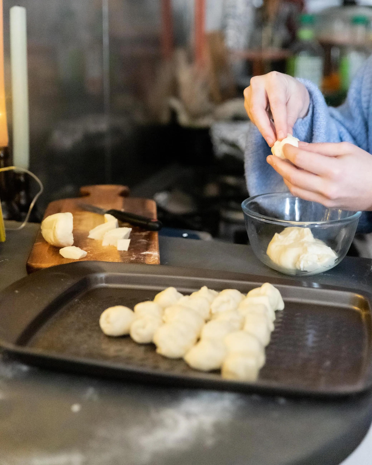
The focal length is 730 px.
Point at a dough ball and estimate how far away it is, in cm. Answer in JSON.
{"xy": [174, 339], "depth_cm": 73.7}
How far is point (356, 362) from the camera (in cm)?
73.6
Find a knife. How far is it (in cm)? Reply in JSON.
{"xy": [125, 217], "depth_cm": 104.9}
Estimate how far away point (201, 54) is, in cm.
198.5
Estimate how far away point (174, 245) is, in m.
1.051
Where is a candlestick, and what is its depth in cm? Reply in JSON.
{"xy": [20, 86], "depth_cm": 108.6}
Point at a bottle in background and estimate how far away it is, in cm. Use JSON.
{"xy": [306, 53], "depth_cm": 189.3}
